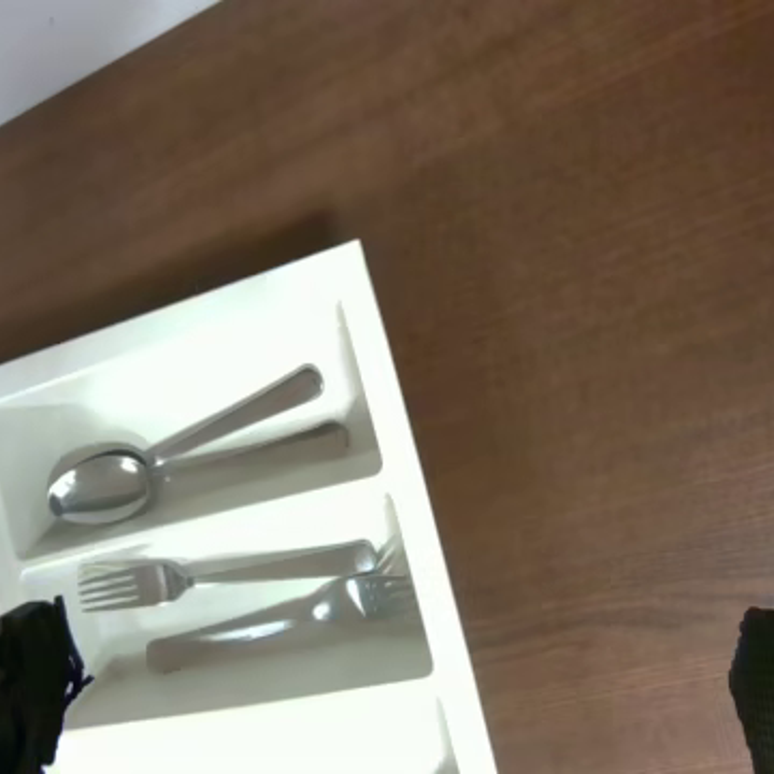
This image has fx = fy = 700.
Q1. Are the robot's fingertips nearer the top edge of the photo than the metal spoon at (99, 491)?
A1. no

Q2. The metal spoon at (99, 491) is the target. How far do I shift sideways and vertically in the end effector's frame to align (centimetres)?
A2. left: 18.4, then down: 16.4

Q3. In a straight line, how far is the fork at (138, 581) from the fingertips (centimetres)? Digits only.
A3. 38.3

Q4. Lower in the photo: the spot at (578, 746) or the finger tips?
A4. the spot at (578, 746)

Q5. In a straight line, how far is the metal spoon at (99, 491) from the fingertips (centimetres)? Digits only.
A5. 37.8

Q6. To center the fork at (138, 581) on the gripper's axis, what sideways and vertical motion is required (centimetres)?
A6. left: 16.3, then down: 21.9

